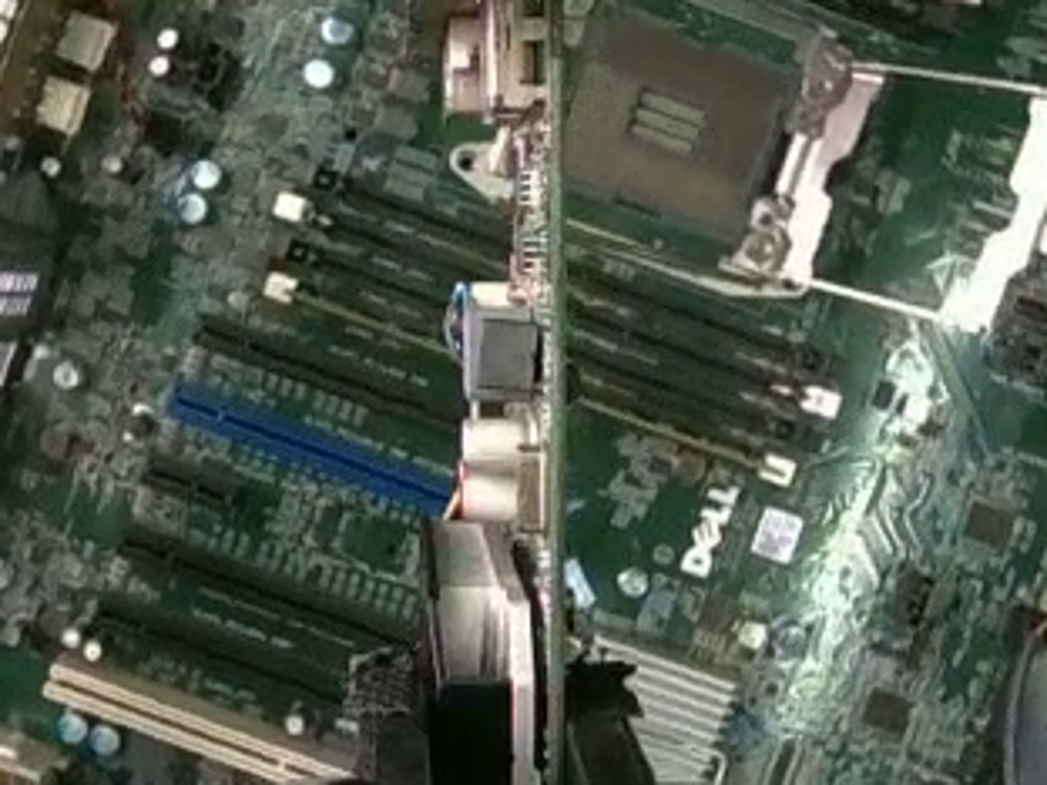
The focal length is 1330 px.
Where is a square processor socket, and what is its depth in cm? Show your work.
Position in the image: (672, 135)
Opposite edges: (642, 207), (698, 45)
Span in pixels = sqrt((698 - 642)**2 + (207 - 45)**2) = 171 px
True span ~ 4.6 cm
Depth = focal length * true span / span in pixels = 1330 * 4.6 / 171 = 35.8 cm
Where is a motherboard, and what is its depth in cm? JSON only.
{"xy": [880, 162], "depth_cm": 35.7}
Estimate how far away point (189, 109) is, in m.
0.36
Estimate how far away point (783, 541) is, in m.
0.36
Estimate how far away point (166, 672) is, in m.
0.36
